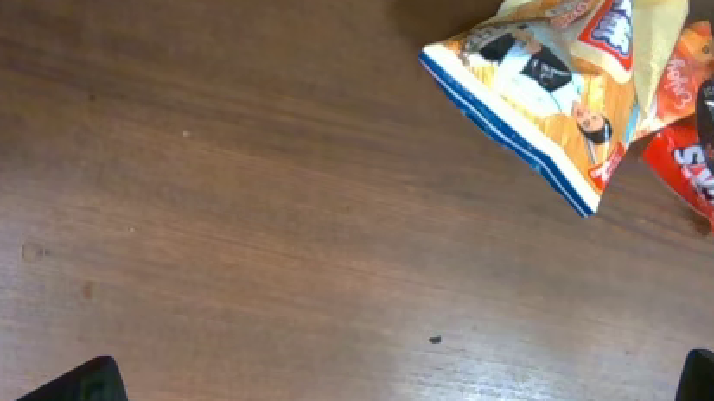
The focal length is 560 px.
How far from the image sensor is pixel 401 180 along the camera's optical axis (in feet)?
1.144

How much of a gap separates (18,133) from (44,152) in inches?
0.62

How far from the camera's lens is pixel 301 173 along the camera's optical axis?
0.340 meters

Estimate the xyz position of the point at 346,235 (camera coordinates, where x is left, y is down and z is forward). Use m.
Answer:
(0.006, 0.022, 0.352)

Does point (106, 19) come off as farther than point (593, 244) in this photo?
No

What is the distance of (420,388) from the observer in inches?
15.10

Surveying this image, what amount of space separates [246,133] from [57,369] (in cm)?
17.9

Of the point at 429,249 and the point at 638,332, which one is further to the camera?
the point at 638,332

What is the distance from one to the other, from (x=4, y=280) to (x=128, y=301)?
0.218ft

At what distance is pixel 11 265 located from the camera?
0.332 meters

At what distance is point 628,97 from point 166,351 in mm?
305

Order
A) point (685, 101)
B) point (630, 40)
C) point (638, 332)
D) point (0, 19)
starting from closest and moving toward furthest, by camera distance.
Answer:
point (630, 40)
point (0, 19)
point (685, 101)
point (638, 332)

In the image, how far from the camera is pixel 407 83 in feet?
1.101

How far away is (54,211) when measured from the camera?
32.8cm

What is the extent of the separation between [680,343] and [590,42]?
0.260 meters

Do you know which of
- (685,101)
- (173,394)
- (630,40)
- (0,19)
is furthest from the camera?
(173,394)

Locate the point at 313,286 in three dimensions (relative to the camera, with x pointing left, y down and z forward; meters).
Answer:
(0.026, 0.053, 0.357)

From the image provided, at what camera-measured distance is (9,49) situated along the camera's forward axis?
306 mm

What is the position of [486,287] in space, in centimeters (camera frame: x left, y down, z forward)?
(-8.8, 5.8, 37.3)

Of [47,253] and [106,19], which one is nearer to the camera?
[106,19]

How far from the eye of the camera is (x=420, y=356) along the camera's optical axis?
0.378m

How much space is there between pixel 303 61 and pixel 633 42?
0.618ft

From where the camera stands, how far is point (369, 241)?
0.355m
